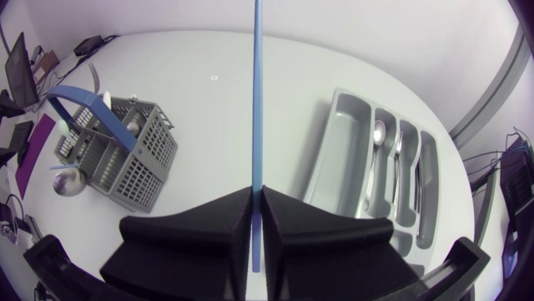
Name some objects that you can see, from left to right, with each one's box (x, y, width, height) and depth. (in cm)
1. gray dishwasher cutlery basket: [47, 86, 131, 126], 24.9 cm
2. metal spoon: [127, 121, 13, 16], 25.9 cm
3. gray cutlery tray: [304, 89, 136, 187], 30.8 cm
4. metal spoon: [365, 120, 21, 91], 34.1 cm

